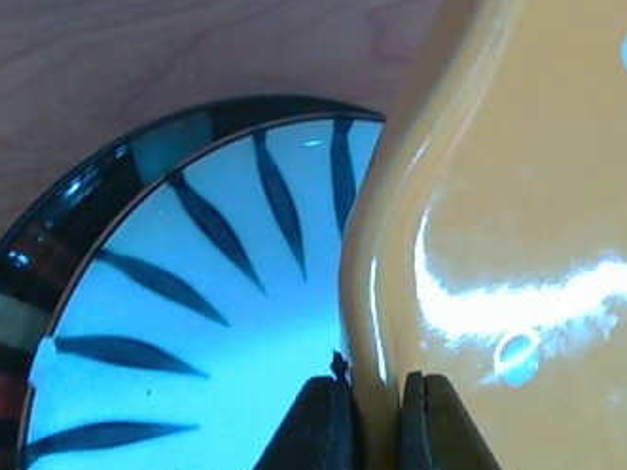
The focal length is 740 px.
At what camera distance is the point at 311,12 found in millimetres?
288

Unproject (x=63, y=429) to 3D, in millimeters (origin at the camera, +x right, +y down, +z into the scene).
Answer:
(-68, 52, 213)

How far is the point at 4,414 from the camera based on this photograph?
0.688 ft

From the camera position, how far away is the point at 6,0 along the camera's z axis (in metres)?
0.24

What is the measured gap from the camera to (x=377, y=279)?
8.8 centimetres

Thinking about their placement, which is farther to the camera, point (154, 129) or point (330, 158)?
point (330, 158)

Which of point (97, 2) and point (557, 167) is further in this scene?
point (97, 2)

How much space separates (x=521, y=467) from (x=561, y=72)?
0.07m

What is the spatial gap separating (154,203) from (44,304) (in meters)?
0.04

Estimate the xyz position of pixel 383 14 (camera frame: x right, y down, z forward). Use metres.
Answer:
(0.029, -0.092, 0.302)

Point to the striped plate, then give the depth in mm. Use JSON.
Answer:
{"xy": [182, 340], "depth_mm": 233}

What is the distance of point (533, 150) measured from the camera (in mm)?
117

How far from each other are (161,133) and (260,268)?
0.05 m

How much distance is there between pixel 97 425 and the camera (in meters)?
0.22

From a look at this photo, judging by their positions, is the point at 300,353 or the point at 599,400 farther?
the point at 300,353

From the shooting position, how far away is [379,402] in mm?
84

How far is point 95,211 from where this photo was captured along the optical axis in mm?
223
